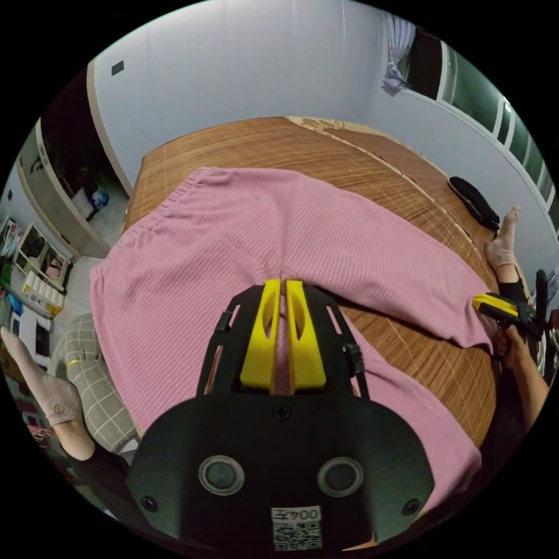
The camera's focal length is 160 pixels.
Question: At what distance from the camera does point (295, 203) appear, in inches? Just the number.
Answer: 10.8

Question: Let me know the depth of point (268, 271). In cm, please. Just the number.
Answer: 20.6

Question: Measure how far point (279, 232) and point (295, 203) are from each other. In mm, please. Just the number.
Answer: 78

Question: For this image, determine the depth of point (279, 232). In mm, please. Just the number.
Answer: 243

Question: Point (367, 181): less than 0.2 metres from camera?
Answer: No

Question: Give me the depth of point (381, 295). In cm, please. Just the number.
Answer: 19.0

